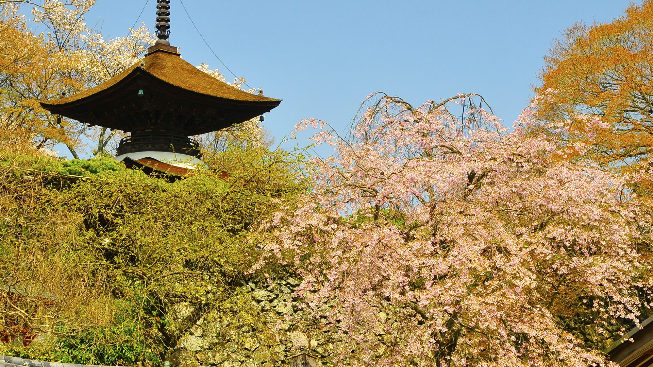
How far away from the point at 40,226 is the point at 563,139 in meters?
10.1

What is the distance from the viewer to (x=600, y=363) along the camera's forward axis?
13.2 meters

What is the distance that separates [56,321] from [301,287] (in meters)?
3.40

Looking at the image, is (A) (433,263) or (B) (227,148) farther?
(B) (227,148)

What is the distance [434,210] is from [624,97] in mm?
19966

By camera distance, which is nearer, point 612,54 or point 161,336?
point 161,336

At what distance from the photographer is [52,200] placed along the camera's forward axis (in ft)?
59.4

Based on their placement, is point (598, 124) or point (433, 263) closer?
point (433, 263)

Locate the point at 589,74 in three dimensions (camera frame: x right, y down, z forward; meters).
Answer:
(8.00, -3.30, 35.41)

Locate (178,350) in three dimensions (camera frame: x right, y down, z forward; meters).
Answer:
(-2.41, 2.72, 19.00)

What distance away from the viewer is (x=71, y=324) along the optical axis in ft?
49.6

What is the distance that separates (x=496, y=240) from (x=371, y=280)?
1760mm

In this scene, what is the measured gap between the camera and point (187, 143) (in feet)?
96.8

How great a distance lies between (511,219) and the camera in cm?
1541

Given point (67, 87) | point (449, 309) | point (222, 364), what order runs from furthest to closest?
point (67, 87), point (222, 364), point (449, 309)

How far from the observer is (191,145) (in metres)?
29.6

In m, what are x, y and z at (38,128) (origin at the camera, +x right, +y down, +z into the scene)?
(-9.81, -1.87, 39.72)

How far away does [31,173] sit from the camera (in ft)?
59.9

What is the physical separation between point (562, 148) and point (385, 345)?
13.0 ft

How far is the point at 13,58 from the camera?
127ft

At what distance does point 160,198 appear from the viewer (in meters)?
19.2

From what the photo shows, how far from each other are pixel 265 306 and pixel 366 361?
5.22 meters

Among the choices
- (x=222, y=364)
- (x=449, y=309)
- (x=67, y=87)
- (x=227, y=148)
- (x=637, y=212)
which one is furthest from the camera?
(x=67, y=87)
